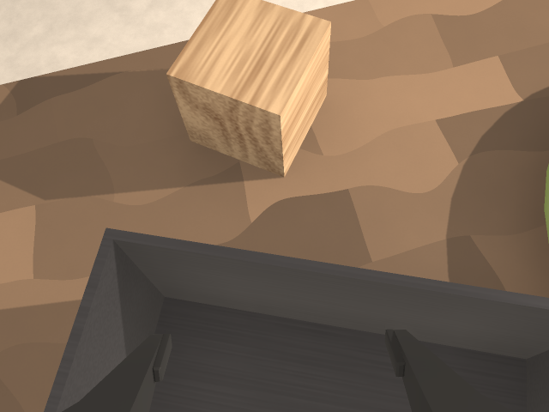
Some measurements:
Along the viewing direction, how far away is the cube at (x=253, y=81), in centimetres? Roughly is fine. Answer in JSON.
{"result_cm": 23}
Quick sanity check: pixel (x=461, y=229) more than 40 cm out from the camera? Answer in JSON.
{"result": false}
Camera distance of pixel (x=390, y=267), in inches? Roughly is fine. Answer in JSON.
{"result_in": 10}
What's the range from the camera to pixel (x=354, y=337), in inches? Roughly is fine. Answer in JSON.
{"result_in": 9}
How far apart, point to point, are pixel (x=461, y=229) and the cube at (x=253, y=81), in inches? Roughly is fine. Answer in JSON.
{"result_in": 5}
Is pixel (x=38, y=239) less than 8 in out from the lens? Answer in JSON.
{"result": false}
